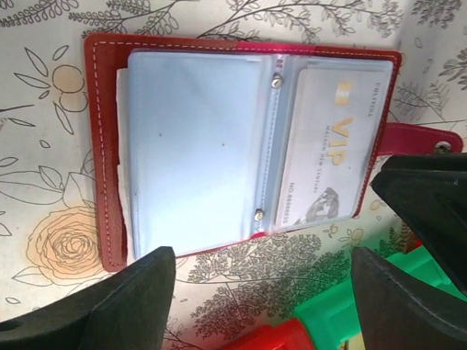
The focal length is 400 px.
(1) Which way does the pale credit card need to move, left or right, to be horizontally centred in the photo?
Solution: left
(2) is the dark red folding card holder at (402,140) left of my fingertips?
Solution: no
